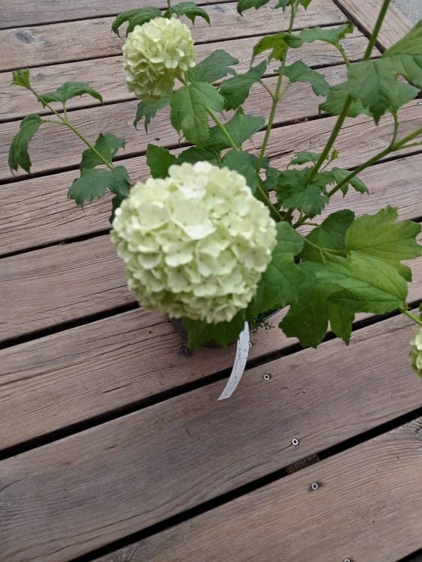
### please estimate depth for the small flower ball at <195, 243>
494 millimeters

### Where along the depth axis is the green stem at <72, 129>, counting from the camera?
660 millimeters

### What width must the gripper clear to close on the small flower ball at <195, 243>?
98 millimeters

### Estimate the green stem at <72, 129>'s real width, not how big it looks in the image.
4 millimeters

